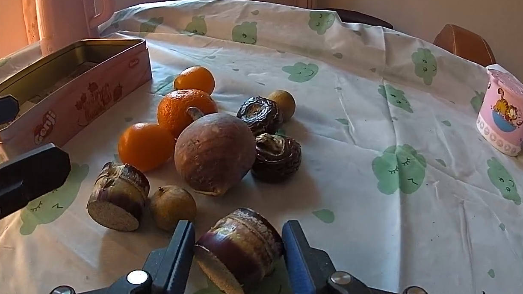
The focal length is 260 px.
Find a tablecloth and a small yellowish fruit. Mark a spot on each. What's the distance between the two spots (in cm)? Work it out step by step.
Tablecloth: at (383, 248), depth ~ 12.8 cm
Small yellowish fruit: at (173, 208), depth ~ 13.1 cm
Gap in the image plane ~ 12.0 cm
Depth gap = 13.1 - 12.8 = 0.3 cm
Total distance = sqrt(gap in the image plane**2 + depth gap**2) = sqrt(12.0**2 + 0.3**2) = 12.0 cm
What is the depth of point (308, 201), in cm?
15.9
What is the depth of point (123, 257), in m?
0.127
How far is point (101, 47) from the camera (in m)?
0.307
